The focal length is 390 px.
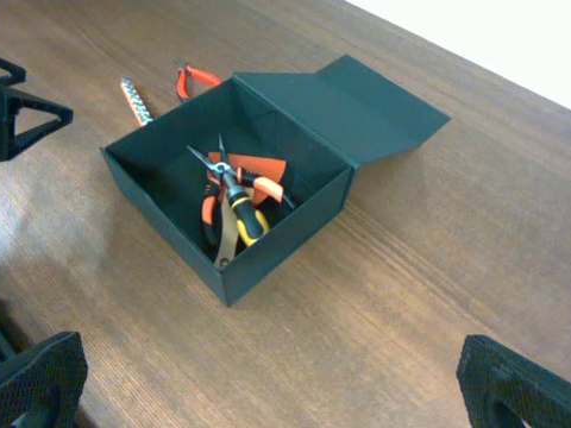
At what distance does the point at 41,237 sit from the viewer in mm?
427

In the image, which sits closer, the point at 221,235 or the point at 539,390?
the point at 539,390

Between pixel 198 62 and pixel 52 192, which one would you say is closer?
pixel 52 192

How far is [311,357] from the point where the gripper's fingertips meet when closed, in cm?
30.1

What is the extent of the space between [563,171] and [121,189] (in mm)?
577

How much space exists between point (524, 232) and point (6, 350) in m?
0.567

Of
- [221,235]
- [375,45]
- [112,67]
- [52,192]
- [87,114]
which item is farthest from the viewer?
[375,45]

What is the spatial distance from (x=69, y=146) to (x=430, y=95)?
1.736 ft

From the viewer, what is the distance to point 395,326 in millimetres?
397

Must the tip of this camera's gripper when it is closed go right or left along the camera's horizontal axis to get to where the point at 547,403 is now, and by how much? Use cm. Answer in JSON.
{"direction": "right", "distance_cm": 4.9}

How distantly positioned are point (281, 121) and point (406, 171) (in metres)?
0.181

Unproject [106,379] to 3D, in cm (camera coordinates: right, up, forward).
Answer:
(-16.7, -15.5, 35.1)

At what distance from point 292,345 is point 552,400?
33.0 cm

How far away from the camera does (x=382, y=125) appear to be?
542 mm

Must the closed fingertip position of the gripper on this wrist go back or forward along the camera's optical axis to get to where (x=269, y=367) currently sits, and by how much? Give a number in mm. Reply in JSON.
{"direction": "forward", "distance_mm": 272}

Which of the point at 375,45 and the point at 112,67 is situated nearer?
the point at 112,67

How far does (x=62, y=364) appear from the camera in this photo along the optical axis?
8.4 cm

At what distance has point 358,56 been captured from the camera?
25.43 inches

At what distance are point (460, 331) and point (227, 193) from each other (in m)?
0.285

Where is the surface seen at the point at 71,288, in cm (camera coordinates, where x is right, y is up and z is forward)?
(-22.5, -7.8, 39.6)

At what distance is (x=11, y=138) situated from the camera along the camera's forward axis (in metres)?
0.331

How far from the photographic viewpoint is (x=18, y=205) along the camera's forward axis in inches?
17.62

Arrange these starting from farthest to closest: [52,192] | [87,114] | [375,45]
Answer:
[375,45] → [87,114] → [52,192]

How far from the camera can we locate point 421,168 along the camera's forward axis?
518mm

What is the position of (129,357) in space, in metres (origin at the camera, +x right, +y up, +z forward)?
(-0.150, -0.137, 0.363)

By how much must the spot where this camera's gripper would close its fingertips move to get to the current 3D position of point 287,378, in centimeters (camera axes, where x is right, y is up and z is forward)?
(0.5, -12.0, 26.8)

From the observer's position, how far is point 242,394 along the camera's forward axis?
35.3cm
